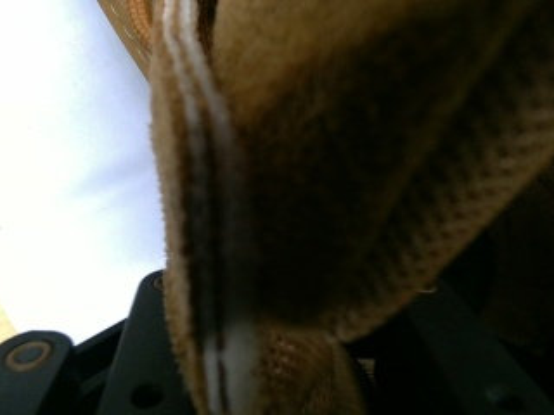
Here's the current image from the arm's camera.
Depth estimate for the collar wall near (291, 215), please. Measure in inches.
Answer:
2.2
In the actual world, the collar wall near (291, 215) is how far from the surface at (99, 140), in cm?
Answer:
14.0
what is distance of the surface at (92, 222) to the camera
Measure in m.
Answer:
0.170
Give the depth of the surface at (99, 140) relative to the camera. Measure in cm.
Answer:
16.5
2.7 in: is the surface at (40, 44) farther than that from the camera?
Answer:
yes
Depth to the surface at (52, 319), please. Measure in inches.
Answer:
7.0
